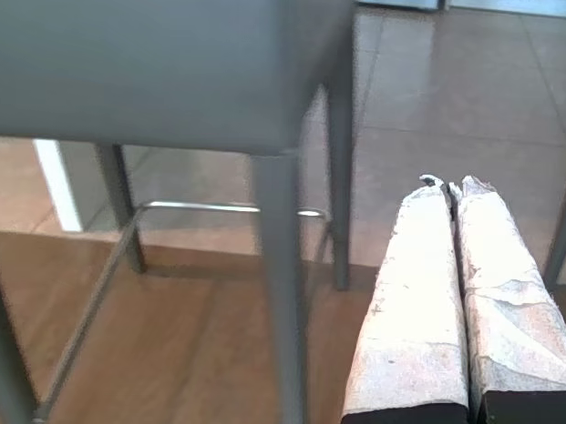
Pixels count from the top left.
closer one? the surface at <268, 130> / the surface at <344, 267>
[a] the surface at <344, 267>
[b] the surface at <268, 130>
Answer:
[b]
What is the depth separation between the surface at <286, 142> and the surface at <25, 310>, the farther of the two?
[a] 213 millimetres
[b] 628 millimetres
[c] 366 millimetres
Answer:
[b]
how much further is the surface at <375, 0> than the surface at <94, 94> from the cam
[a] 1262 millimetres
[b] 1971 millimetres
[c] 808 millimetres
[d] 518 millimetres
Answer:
[b]
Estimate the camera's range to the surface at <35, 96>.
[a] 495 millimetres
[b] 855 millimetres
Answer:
[a]
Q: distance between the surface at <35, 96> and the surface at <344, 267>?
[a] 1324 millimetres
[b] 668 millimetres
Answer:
[b]
